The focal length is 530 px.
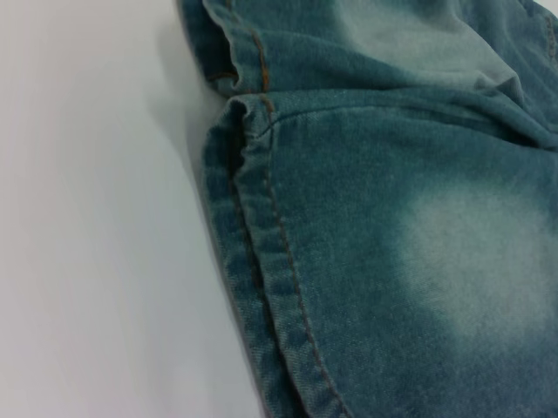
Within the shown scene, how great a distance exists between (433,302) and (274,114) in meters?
0.124

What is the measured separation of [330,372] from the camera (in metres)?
0.210

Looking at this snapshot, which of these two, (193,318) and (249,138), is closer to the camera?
(193,318)

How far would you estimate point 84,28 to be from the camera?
202 mm

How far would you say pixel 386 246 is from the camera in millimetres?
256

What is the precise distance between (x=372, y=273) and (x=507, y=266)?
119 mm

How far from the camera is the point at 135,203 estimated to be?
0.188 metres

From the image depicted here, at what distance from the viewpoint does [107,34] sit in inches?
8.17

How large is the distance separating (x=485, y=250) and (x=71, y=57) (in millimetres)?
239

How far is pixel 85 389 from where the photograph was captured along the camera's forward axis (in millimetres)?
157

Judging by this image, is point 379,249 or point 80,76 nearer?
point 80,76

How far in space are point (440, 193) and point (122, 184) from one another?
180 mm

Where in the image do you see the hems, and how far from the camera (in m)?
(271, 287), 0.208 m

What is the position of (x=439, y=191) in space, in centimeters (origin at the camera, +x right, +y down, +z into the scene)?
(9.2, -1.1, 29.3)

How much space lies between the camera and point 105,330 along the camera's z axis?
0.166m

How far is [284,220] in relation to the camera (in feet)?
0.730

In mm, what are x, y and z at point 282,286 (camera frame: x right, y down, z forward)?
(4, 30, 211)

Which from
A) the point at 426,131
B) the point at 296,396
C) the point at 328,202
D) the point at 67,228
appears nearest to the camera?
the point at 67,228
